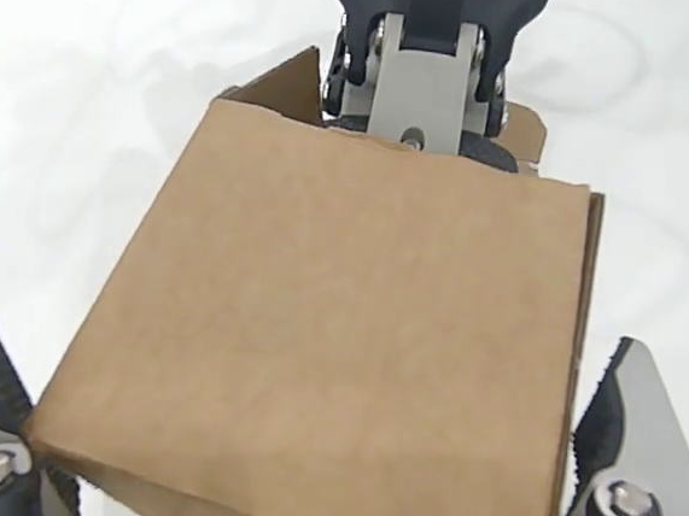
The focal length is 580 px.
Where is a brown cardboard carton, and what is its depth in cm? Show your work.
Position in the image: (325, 363)
Opposite edges: (134, 237), (566, 454)
Size in the image = sqrt((566 - 134)**2 + (454 - 237)**2) = 483 px
True size ~ 8.7 cm
Depth = focal length * true size / size in the image = 580 * 8.7 / 483 = 10.4 cm
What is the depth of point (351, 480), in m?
0.09
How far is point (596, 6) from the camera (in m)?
0.27
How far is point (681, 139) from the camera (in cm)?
22.4
